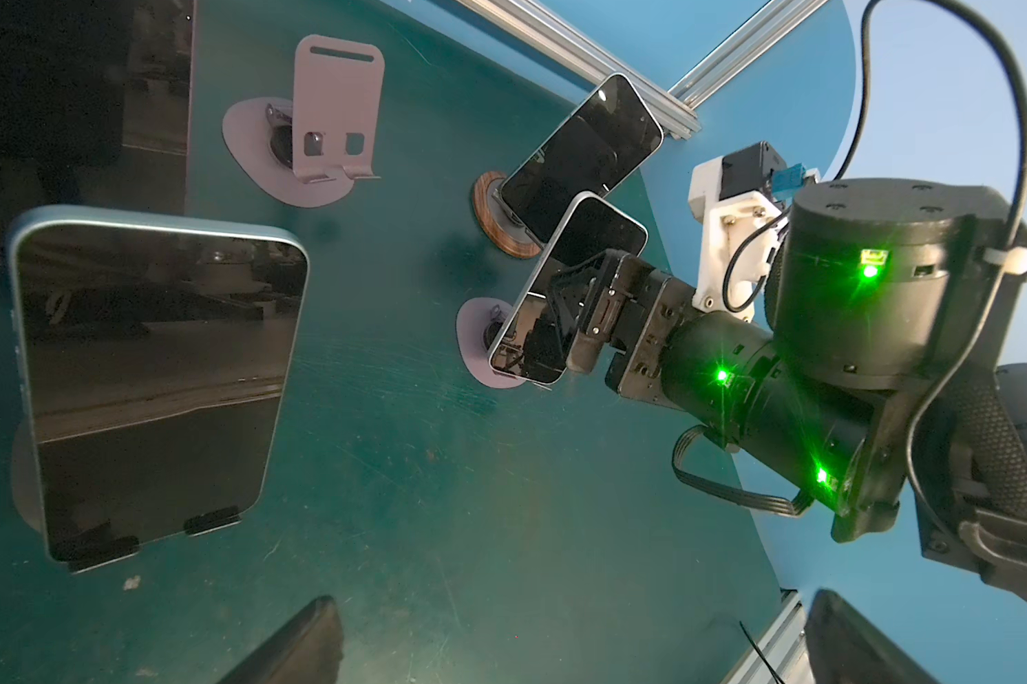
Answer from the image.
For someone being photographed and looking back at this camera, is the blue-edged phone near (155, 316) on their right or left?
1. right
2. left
1. right
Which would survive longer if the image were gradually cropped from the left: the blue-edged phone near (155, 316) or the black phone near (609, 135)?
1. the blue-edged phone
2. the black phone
2. the black phone
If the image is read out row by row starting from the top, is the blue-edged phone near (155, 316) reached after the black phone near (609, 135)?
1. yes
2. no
1. yes
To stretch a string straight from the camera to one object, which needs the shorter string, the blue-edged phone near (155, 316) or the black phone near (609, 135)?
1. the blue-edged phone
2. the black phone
1. the blue-edged phone
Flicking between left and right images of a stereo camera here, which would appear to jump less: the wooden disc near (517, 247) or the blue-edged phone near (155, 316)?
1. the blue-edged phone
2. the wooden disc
2. the wooden disc
